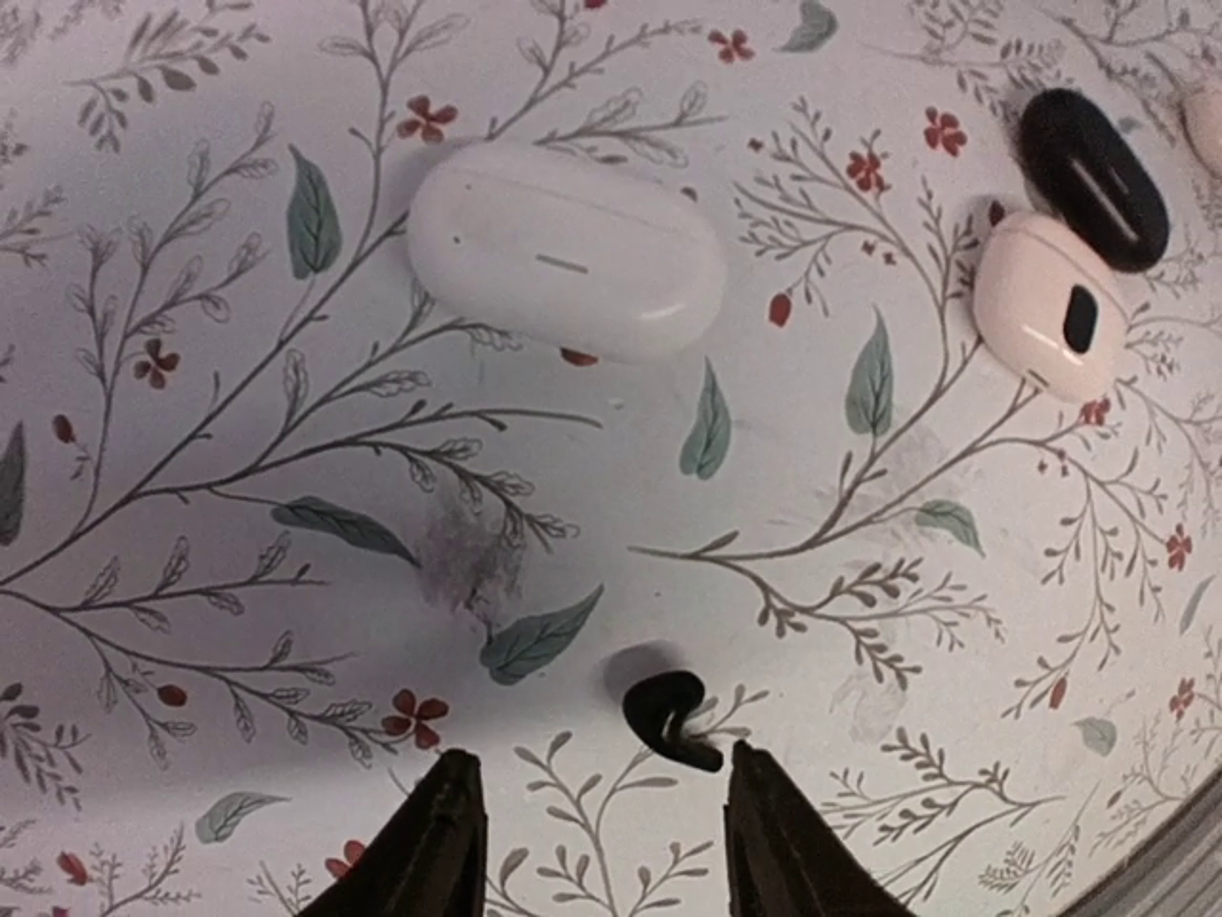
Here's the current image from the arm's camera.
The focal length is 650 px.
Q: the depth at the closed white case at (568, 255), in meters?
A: 0.119
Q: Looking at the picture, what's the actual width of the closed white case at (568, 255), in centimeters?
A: 3.8
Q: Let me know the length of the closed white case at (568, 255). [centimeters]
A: 6.5
